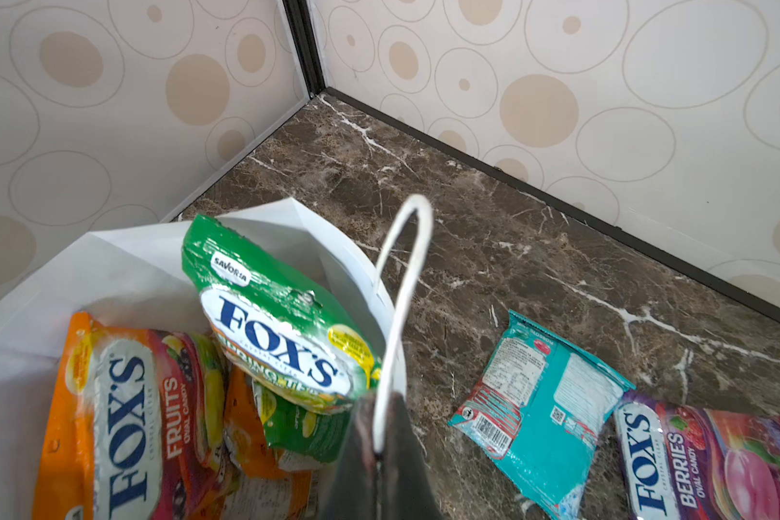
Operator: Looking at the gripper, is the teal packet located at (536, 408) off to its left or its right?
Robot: right
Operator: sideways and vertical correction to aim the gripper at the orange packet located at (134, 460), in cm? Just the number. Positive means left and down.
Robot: 13.8, 10.6
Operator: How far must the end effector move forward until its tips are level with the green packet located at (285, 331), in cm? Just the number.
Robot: 7.0
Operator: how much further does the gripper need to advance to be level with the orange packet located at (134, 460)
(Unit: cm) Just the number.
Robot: 4.8
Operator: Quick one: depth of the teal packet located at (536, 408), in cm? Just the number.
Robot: 32.8
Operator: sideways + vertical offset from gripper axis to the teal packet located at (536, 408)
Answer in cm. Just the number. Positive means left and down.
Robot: -16.1, 21.3
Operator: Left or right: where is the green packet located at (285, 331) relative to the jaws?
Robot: left
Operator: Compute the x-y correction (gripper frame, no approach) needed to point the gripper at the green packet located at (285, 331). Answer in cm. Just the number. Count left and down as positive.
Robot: 4.9, 3.7
